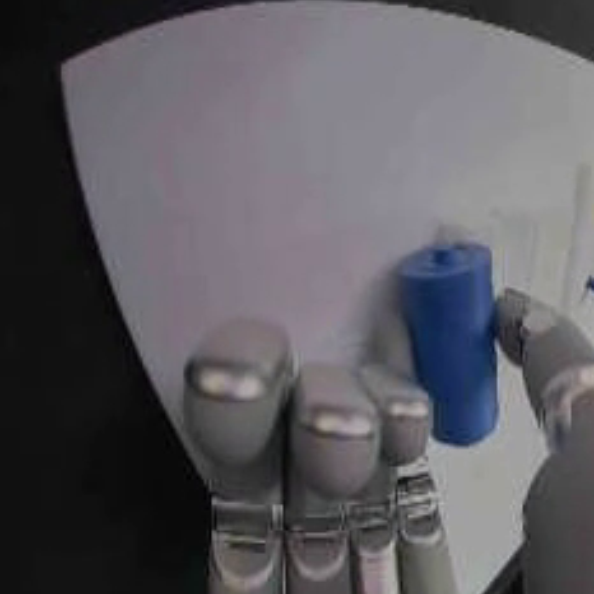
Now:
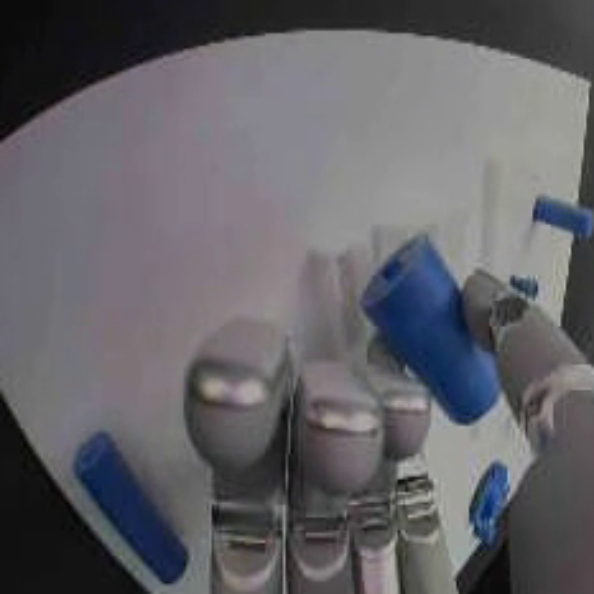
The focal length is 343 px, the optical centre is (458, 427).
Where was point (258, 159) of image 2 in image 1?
[402, 121]
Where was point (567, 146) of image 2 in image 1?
out of view
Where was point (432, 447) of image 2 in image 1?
[507, 435]
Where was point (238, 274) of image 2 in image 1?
[372, 229]
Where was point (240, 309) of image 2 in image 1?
[369, 266]
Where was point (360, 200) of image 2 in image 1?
[481, 181]
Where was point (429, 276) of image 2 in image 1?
moved
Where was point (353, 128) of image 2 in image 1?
[481, 112]
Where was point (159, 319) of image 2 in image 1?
[291, 259]
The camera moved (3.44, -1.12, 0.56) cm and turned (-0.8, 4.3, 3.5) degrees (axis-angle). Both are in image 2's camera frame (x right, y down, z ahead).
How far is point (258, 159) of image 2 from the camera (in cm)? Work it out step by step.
Match in image 1: (402, 121)
Lens distortion: too large to triangulate
Depth: about 8.7 cm
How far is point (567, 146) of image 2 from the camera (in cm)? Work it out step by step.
Match in image 1: out of view, so can't triangulate
Depth: about 23.4 cm
